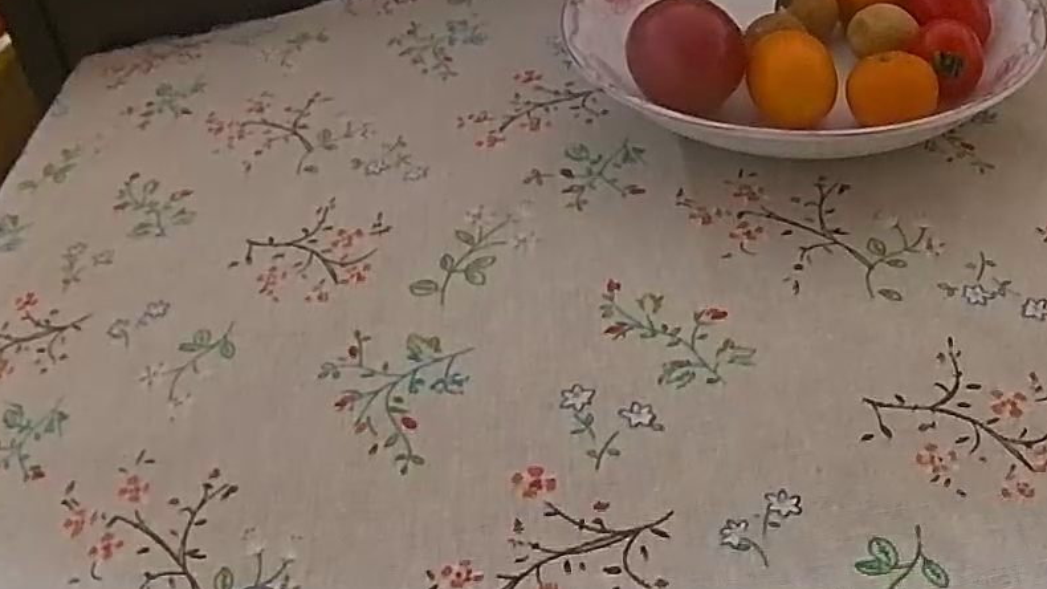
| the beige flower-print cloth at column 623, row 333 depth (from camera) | 290 mm |
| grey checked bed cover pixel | not in the image |
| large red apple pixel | column 685, row 55 |
